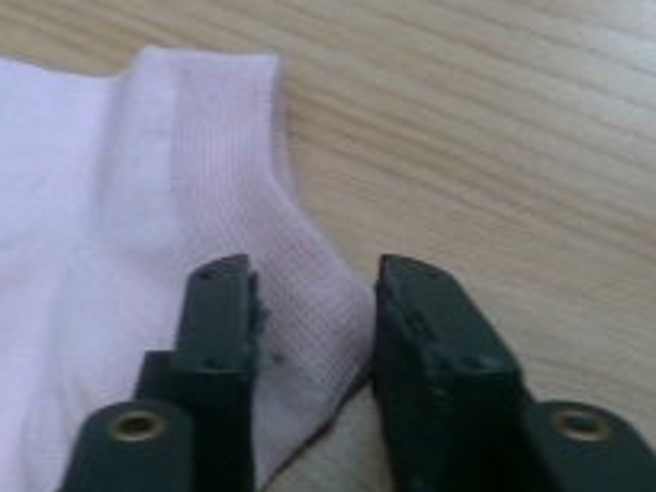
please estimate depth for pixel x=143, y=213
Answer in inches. 4.1 inches
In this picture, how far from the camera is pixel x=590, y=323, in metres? 0.119 metres
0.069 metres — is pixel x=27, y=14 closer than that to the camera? no
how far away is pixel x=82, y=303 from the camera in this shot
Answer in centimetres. 9.7 centimetres
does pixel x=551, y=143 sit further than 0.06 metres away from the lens yes
